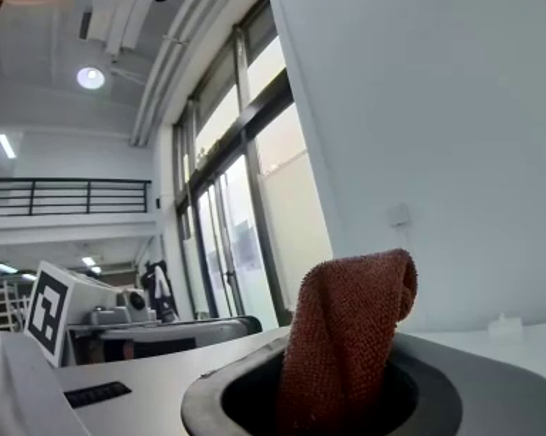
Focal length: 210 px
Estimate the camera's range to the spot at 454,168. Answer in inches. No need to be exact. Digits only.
24
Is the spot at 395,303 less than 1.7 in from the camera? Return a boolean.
False
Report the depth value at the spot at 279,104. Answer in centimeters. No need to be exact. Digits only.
192
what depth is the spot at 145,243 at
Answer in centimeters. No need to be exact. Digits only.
463
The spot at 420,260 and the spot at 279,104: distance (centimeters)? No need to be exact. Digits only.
182
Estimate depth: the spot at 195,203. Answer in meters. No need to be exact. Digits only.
3.35
